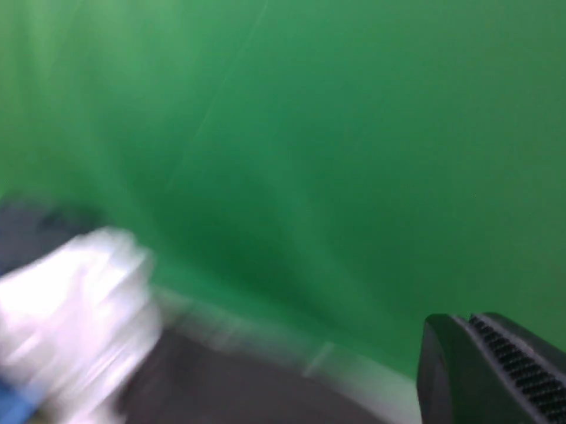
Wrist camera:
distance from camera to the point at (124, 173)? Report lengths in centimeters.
65

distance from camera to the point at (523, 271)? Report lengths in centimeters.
72

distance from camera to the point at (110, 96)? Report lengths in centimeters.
63

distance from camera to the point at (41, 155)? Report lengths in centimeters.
64

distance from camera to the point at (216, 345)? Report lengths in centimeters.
65

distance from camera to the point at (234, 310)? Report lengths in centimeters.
73

